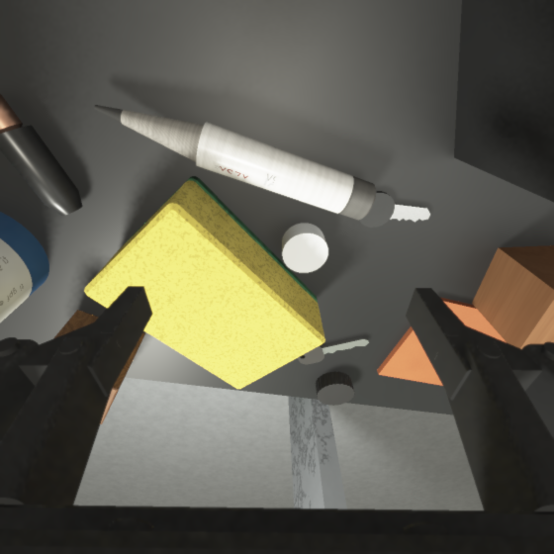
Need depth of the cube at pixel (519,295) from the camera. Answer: About 14.9cm.
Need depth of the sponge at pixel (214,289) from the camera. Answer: About 12.8cm.
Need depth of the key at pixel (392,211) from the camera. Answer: About 14.5cm.
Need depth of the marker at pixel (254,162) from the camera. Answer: About 11.6cm.
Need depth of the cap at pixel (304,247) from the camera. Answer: About 14.6cm.
